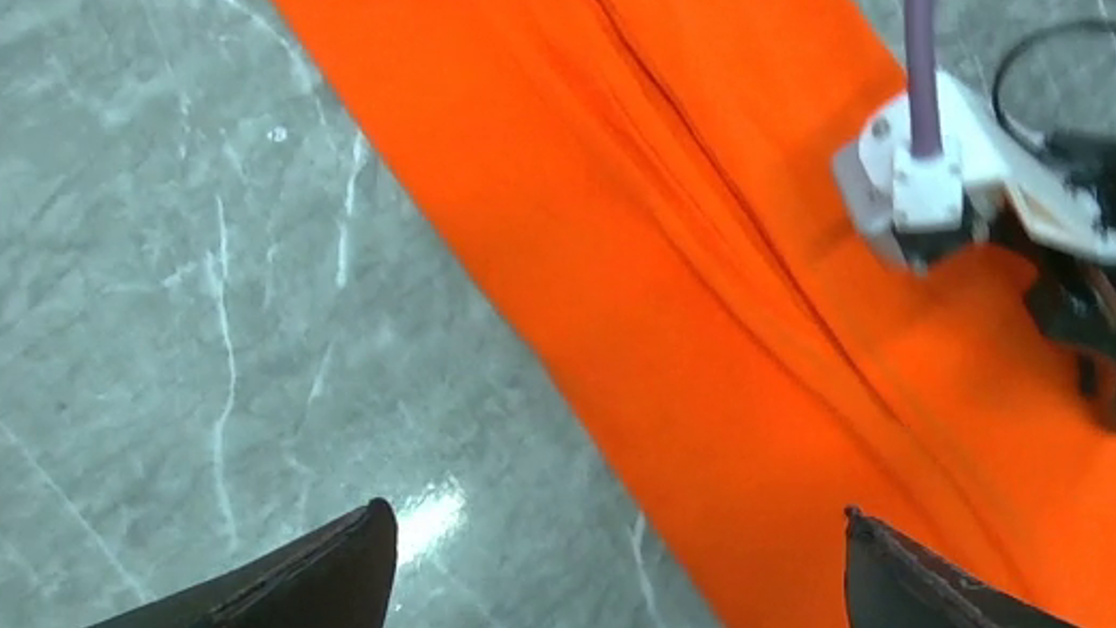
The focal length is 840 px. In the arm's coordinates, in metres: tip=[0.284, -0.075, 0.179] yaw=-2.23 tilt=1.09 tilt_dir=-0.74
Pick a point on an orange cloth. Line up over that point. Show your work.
Orange cloth: at (613, 99)
Where the gripper would land: (571, 571)
Error right in the image ~ 0.011 m
Error up in the image ~ 0.192 m
Image right, in the arm's axes = (cos(yaw), sin(yaw)) = (cos(-2.23), sin(-2.23)) = (-0.612, -0.790)
Image up, in the arm's axes = (-sin(yaw), cos(yaw)) = (0.790, -0.612)
Move = error right * image right + error up * image up = 0.011 * (-0.612, -0.790) + 0.192 * (0.790, -0.612) = (0.145, -0.126) m
New position = tip + move = (0.284, -0.075) + (0.145, -0.126) = (0.429, -0.201) m
Length of the move = sqrt(0.145**2 + (-0.126)**2) = 0.192 m
Lined up to begin with (within 0.02 m)? 0.192 >= 0.02, so no
